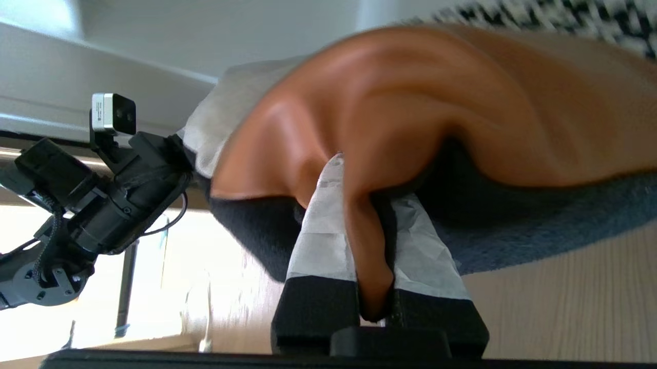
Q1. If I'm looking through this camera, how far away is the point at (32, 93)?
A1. ~41 cm

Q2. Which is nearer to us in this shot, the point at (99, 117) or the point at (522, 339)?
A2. The point at (99, 117)

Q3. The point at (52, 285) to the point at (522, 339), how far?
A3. ~55 cm

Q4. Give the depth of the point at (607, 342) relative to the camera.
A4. ~35 cm

